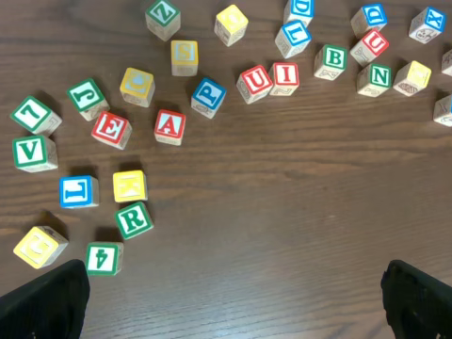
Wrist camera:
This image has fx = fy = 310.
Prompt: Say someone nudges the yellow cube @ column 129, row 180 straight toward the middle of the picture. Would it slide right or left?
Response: right

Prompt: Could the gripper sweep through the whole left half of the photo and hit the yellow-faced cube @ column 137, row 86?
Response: yes

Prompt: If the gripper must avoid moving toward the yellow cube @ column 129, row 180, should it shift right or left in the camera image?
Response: right

